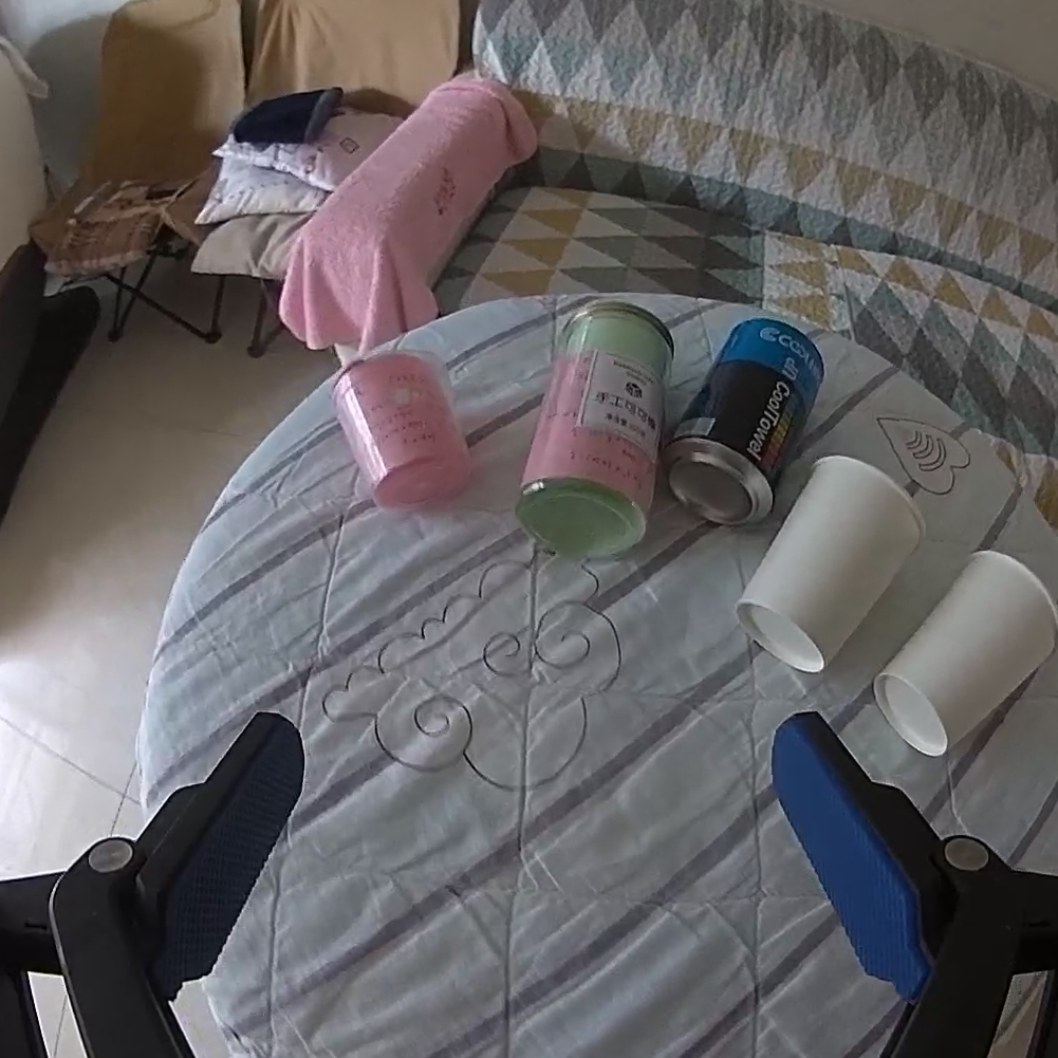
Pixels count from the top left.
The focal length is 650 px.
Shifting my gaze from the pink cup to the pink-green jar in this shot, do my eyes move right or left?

Right

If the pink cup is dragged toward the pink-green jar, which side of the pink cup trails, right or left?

Left

